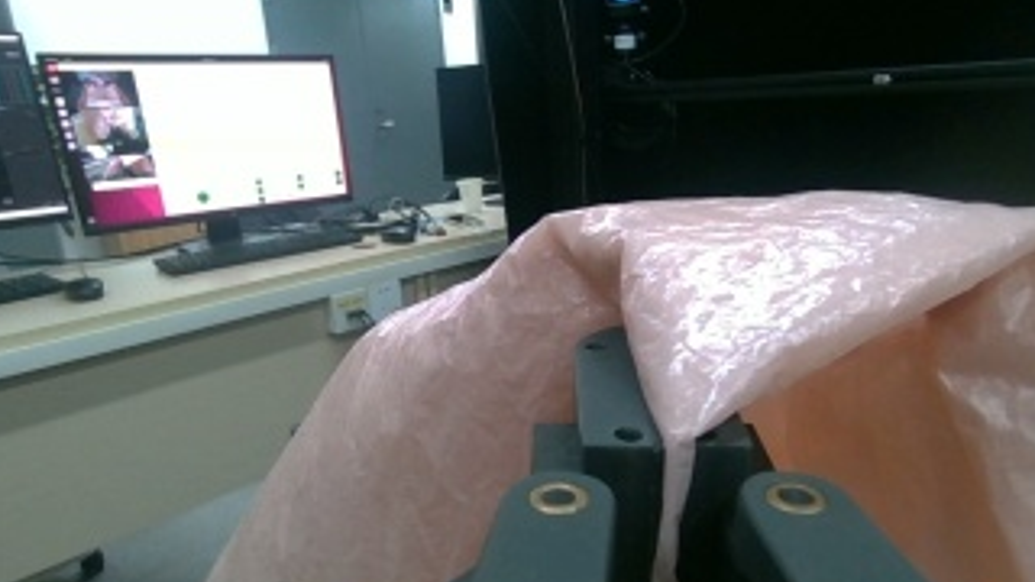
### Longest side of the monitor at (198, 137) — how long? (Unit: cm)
59.8

